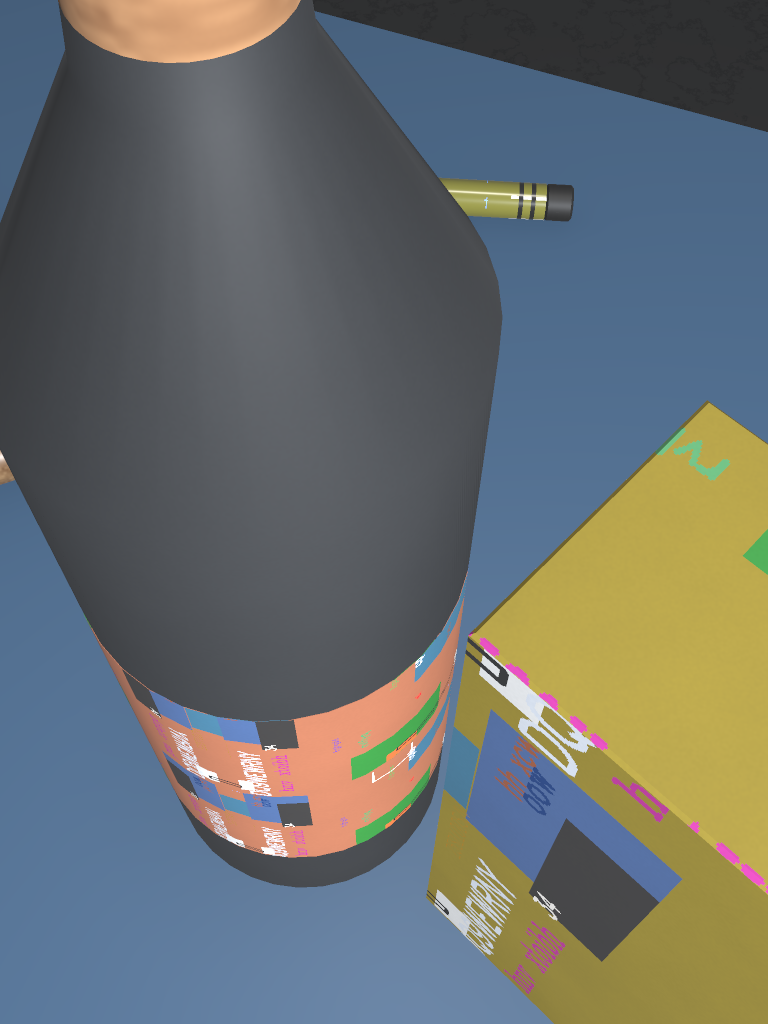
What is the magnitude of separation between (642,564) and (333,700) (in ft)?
0.236

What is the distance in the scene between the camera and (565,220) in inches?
20.16

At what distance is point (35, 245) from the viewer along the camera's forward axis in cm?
16.6

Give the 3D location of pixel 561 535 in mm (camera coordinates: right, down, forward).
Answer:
(65, 9, 443)

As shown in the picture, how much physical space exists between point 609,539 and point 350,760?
0.101 metres

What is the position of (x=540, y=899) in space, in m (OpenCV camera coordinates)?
(0.036, 0.089, 0.278)

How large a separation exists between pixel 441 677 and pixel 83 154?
6.54 inches

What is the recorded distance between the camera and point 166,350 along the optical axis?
0.531 ft

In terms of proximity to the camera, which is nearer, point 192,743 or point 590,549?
point 590,549

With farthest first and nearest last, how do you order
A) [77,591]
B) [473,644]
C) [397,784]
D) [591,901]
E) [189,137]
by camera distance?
[397,784] → [591,901] → [77,591] → [473,644] → [189,137]

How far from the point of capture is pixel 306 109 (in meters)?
0.151

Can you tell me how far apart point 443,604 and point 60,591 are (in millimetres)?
227

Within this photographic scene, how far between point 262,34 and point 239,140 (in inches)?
0.52

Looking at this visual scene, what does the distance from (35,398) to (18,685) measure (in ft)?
0.854

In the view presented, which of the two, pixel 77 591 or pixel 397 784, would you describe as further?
pixel 397 784

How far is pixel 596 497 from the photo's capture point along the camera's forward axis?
451mm

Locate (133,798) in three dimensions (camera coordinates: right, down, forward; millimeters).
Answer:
(-82, 94, 395)

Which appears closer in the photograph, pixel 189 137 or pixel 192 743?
pixel 189 137

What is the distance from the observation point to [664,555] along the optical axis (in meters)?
0.206

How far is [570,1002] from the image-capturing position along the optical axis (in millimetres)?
326

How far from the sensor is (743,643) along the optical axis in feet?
0.650

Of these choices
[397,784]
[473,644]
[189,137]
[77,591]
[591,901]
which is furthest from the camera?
[397,784]

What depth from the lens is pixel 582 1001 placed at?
1.031 feet
